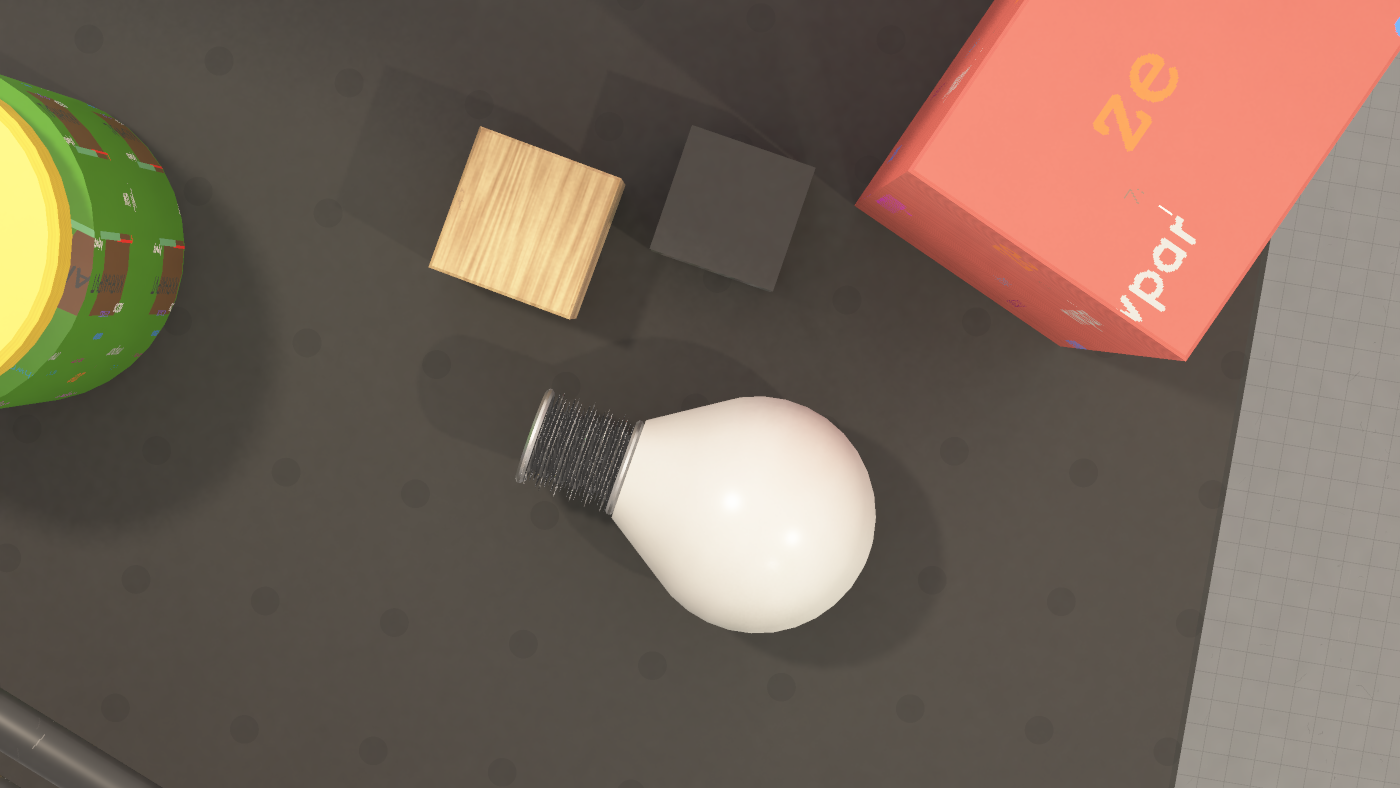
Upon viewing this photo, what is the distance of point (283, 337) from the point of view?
0.672 m

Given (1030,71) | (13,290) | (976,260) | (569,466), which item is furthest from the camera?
(569,466)

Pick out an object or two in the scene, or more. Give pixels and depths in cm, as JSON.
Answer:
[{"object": "bulb", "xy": [722, 502], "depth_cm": 61.6}]

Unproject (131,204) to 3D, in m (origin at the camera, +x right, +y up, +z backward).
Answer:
(-0.135, 0.045, -0.609)

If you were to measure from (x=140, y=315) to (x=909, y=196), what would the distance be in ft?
0.669

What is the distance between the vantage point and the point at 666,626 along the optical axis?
0.675 meters

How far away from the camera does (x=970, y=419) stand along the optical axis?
67.3cm

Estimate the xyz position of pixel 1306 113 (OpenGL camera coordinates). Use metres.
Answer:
(0.117, 0.054, -0.494)

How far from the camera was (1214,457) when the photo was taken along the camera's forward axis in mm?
673

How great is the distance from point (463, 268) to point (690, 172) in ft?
0.201

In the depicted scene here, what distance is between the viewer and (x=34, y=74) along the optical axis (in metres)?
0.670

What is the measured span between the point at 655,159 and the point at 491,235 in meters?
0.058

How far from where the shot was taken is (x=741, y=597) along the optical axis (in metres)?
0.622

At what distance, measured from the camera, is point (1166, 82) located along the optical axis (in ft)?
1.621

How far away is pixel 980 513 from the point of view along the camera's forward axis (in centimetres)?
67.4

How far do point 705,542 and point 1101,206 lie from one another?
0.530ft

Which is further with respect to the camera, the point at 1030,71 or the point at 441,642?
the point at 441,642
